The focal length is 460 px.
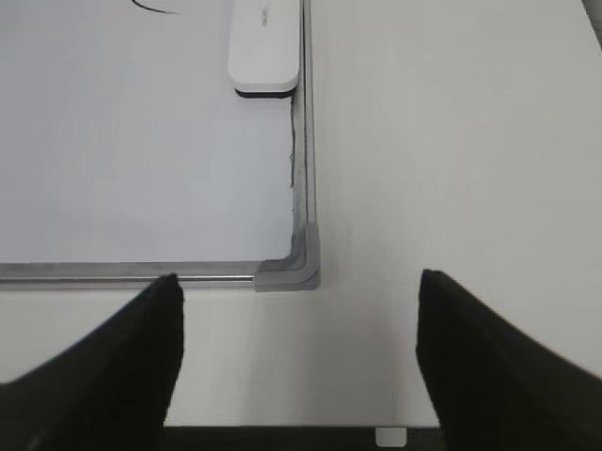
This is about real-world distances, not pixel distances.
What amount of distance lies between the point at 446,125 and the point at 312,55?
142mm

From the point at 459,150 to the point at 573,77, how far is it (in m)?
0.144

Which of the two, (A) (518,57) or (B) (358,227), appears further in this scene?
(A) (518,57)

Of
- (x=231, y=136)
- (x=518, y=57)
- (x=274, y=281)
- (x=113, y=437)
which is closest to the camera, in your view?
(x=113, y=437)

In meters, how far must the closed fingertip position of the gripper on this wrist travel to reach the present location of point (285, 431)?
0.196

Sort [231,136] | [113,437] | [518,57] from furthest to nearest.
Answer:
1. [518,57]
2. [231,136]
3. [113,437]

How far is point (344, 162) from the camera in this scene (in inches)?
14.99

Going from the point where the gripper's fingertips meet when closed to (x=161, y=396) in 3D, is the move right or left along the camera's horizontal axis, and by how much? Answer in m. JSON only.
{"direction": "left", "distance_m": 0.030}

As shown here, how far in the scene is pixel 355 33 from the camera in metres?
0.454

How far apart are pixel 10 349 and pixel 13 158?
0.516ft

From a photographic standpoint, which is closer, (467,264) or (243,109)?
(467,264)

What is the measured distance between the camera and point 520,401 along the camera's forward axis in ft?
0.237

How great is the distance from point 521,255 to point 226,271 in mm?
215

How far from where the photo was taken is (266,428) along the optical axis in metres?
0.283

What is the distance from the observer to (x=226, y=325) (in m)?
0.315

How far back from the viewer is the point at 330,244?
34.4cm

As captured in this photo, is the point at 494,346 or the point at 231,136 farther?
the point at 231,136

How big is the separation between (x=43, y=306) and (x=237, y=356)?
0.140m

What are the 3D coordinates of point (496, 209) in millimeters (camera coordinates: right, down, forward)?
(149, 1, 359)

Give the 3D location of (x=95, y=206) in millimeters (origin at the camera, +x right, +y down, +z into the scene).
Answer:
(-160, -2, 357)

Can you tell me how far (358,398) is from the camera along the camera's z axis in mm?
291

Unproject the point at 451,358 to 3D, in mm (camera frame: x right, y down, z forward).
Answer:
(32, 32, 100)

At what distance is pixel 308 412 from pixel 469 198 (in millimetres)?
200

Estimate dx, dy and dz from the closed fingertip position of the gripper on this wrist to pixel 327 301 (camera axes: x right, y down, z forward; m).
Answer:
(0.018, 0.040, 0.202)

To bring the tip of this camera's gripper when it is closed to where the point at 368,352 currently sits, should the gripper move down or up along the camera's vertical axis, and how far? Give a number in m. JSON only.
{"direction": "down", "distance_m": 0.070}

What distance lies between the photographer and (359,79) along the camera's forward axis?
1.395ft

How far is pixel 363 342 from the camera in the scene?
309 mm
